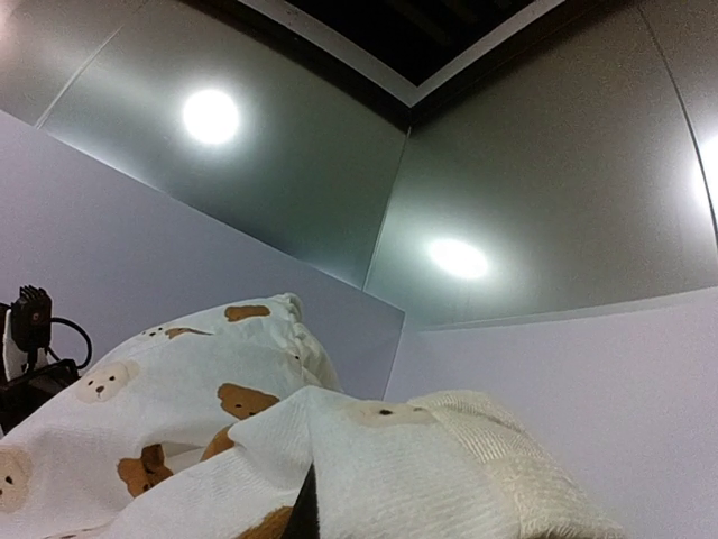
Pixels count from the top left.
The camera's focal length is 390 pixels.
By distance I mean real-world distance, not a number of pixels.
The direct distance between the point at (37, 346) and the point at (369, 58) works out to 143 centimetres.
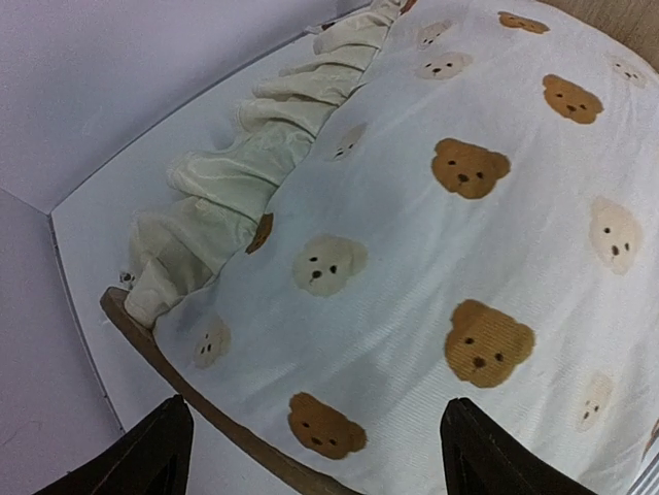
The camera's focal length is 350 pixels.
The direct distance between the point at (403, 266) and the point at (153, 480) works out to 14 centimetres.
